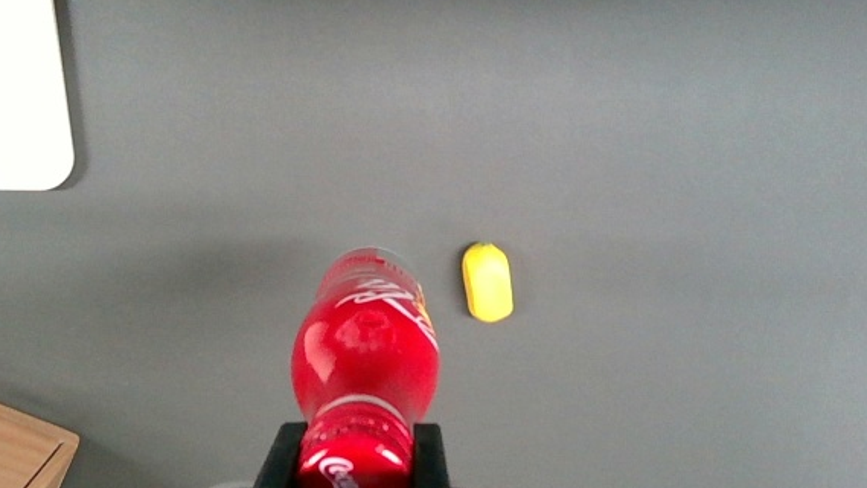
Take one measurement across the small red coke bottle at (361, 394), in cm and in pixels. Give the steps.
Actual size ≈ 4.3 cm
Endpoints: (296, 394), (433, 394)
Size in pixels = 433 − 296 = 137 px
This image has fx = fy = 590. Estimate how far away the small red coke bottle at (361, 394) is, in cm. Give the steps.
Distance = focal length × actual size ÷ size in pixels = 590 × 4.3 ÷ 137 = 18.5 cm
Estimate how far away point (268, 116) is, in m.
0.55
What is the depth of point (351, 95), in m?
0.55
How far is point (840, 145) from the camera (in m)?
0.59
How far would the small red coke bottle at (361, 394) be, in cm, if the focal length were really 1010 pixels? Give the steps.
Distance = focal length × actual size ÷ size in pixels = 1010 × 4.3 ÷ 137 = 31.7 cm
